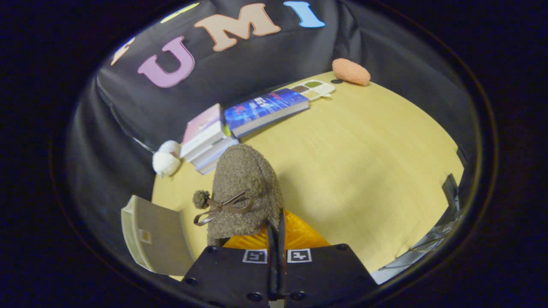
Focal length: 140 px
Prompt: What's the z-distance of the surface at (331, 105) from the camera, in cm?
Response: The depth is 43.5 centimeters.

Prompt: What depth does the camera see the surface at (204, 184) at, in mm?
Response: About 399 millimeters.

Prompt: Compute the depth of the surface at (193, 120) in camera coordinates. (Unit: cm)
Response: 52.0 centimeters from the camera.

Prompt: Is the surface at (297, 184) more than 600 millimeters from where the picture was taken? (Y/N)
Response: N.

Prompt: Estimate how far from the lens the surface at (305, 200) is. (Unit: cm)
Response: Around 27.4 centimeters.

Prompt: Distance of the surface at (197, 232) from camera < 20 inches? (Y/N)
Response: Y.

